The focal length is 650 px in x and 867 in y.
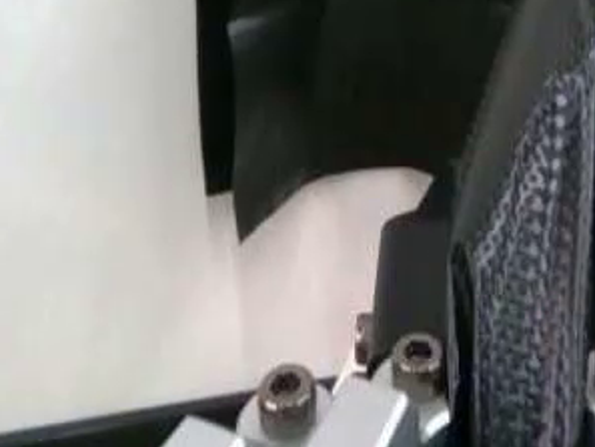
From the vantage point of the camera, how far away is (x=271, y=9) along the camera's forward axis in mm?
408

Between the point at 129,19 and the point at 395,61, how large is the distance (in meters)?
0.184

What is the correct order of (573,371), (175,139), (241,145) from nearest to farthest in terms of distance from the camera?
(573,371) < (241,145) < (175,139)

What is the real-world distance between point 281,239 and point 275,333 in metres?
0.072

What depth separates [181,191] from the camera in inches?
19.72

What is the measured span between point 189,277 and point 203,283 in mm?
12

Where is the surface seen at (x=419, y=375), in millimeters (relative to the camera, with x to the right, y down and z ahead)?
(18, 17, 93)

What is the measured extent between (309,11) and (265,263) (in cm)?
17.0

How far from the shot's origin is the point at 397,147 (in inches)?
20.25

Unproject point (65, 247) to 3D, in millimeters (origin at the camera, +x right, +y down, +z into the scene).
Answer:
(-160, 12, 500)

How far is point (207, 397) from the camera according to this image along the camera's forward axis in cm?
58.1

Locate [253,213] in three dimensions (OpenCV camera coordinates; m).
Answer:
(-0.027, -0.005, 0.452)

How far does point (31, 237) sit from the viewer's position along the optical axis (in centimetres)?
49.2

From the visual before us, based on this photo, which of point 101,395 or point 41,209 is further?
point 101,395

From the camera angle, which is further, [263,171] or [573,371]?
[263,171]

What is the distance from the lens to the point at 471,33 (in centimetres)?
46.5

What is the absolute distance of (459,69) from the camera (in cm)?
47.7

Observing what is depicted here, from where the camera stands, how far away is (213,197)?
507 mm

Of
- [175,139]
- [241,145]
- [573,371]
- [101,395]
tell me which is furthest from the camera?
[101,395]

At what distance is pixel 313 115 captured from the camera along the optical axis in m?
0.475

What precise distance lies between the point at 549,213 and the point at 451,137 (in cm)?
41.4

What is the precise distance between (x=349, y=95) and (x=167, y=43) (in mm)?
129

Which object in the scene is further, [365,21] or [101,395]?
[101,395]
